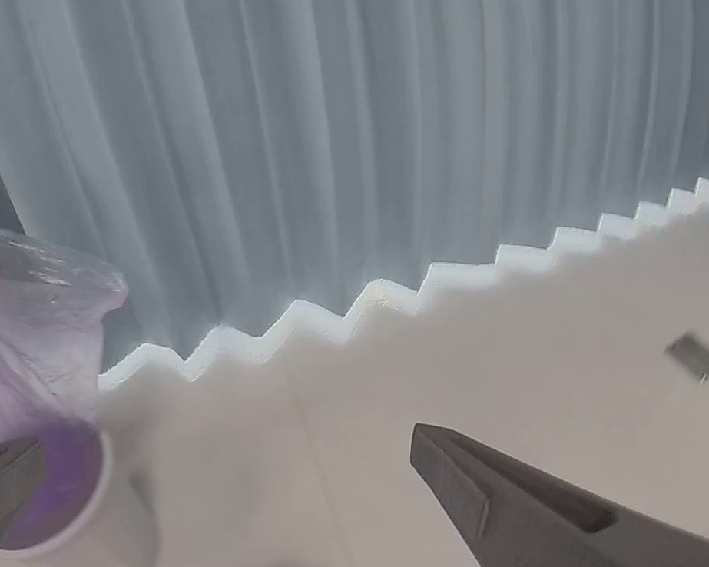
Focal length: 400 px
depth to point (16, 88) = 47.5 cm
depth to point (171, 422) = 71.8 cm
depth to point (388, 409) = 74.8 cm
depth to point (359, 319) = 96.4 cm
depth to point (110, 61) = 51.7 cm
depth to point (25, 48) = 46.4 cm
